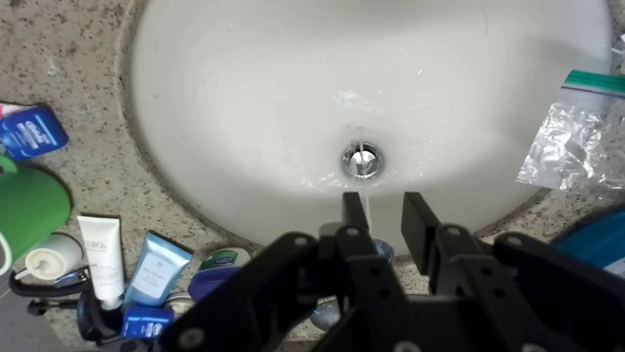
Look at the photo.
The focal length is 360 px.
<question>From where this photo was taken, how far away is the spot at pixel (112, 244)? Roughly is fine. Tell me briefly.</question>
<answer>Maybe 0.38 metres.</answer>
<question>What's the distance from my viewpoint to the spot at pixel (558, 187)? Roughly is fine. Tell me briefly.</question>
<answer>Approximately 0.32 metres.</answer>
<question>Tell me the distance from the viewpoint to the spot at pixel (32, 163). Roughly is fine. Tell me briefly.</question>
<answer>About 0.36 metres from the camera.</answer>
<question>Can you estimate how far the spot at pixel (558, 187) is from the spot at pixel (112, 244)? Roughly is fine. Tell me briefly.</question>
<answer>0.44 metres</answer>
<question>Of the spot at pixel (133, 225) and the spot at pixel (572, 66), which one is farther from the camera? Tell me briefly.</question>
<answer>Farther: the spot at pixel (133, 225)</answer>
